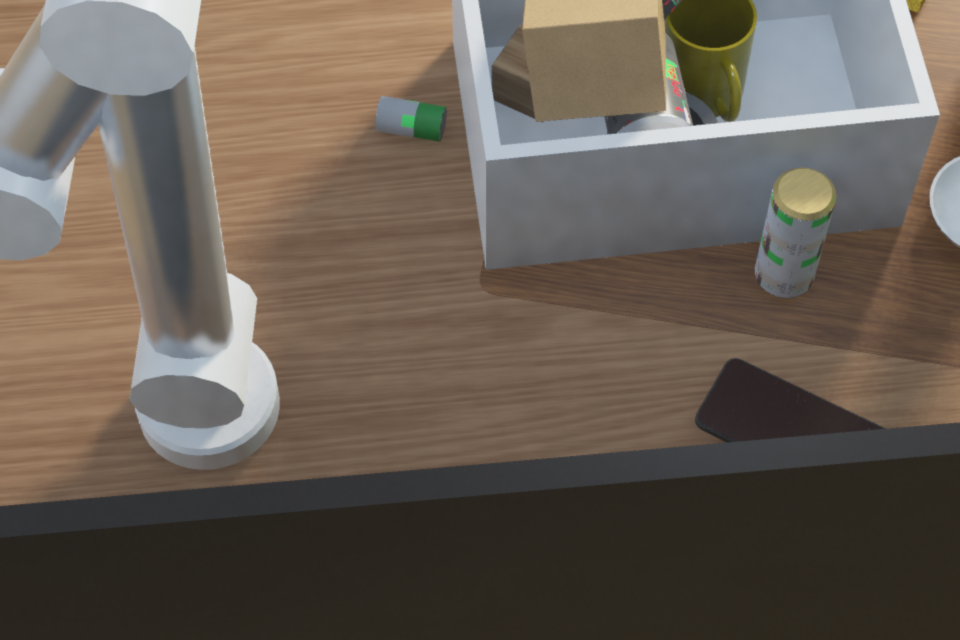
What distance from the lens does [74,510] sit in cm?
112.2

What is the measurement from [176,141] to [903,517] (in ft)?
1.731

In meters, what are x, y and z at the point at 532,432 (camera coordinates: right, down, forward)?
(0.045, 0.096, 1.665)

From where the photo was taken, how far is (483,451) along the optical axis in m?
1.656

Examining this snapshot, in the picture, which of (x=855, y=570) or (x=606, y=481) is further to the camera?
(x=855, y=570)

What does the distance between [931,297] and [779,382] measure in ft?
0.554

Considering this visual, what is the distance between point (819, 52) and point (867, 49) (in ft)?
0.325

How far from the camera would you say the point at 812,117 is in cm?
162.1

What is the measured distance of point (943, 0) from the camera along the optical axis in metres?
1.901

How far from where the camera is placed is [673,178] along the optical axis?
1.656 meters

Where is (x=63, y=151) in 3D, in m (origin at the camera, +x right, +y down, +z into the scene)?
(-0.276, -0.112, 1.294)

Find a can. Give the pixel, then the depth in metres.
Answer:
[794,232], 1.636 metres

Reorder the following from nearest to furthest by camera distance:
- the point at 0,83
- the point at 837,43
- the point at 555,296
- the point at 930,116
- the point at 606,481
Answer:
the point at 606,481 < the point at 0,83 < the point at 930,116 < the point at 555,296 < the point at 837,43

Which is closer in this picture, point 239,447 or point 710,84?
point 239,447

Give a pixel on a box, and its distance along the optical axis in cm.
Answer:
(595,57), 159.9 cm

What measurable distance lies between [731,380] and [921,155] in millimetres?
252

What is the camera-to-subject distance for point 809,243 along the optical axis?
165.0cm

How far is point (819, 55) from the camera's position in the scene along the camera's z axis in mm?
1864

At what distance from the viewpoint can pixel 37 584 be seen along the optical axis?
117.5 cm
